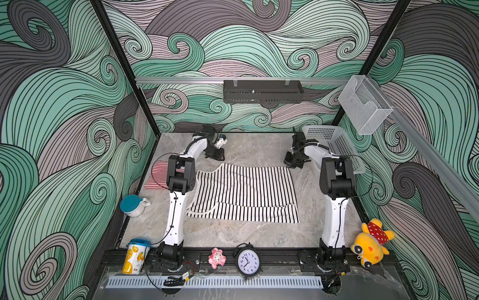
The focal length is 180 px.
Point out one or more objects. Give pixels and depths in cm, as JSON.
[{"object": "pink plush toy", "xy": [216, 258], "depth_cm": 72.6}, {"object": "black alarm clock", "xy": [248, 261], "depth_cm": 72.7}, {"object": "yellow plush toy", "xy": [368, 246], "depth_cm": 72.0}, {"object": "yellow drink cup", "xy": [137, 248], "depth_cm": 71.8}, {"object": "white slotted cable duct", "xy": [313, 282], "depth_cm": 70.9}]
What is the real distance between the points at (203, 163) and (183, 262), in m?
0.500
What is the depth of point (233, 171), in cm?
103.8
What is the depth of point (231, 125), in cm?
121.5
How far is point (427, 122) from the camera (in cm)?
64.1
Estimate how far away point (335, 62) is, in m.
0.915
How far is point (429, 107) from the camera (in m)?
0.633
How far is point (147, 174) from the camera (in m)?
1.031
